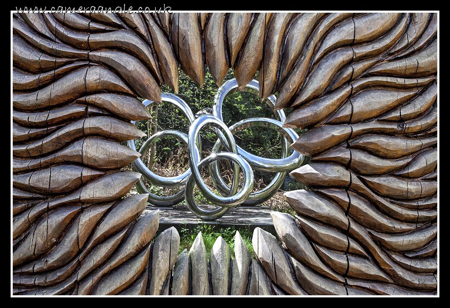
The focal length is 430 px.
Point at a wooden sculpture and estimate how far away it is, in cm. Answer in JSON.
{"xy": [308, 77], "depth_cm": 177.2}
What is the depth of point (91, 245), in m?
1.71
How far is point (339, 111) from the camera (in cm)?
176.0
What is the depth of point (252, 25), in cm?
178.2
